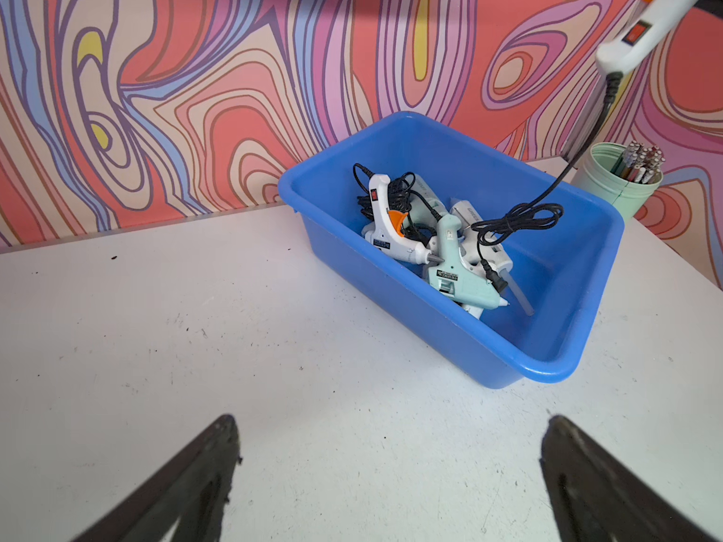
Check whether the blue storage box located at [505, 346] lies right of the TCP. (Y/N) Y
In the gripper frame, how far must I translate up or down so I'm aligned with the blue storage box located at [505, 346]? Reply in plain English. In the tool frame, the vertical correction needed to align with the blue storage box located at [505, 346] is 115 millimeters down.
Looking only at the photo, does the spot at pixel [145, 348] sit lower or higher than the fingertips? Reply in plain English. In the photo, the spot at pixel [145, 348] appears higher than the fingertips.
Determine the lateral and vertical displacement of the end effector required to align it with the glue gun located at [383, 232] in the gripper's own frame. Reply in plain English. To center the glue gun located at [383, 232] on the tool axis, the gripper moves 9 millimeters left and 89 millimeters down.
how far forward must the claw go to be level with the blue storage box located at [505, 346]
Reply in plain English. The approach-axis offset between the TCP and the blue storage box located at [505, 346] is 162 millimeters.
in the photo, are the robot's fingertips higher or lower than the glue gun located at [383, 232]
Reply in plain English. The robot's fingertips are lower in the photo.
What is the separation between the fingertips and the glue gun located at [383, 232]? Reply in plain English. The straight-line distance between the gripper tips and the glue gun located at [383, 232] is 362 millimeters.
